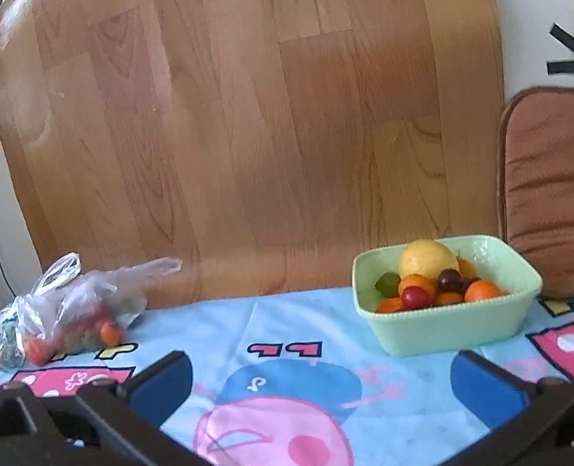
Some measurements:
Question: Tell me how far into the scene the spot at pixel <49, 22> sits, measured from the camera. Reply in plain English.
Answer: Relative to the camera, the spot at pixel <49, 22> sits at a depth of 48.9 centimeters.

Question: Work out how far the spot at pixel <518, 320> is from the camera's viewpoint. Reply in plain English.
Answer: The camera is separated from the spot at pixel <518, 320> by 31.9 centimeters.

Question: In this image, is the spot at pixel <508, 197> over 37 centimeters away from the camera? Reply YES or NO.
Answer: YES

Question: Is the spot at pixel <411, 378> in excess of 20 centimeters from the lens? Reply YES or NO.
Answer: YES

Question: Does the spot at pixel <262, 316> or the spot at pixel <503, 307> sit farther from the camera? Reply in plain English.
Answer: Of the spot at pixel <262, 316> and the spot at pixel <503, 307>, the one farther from the camera is the spot at pixel <262, 316>.

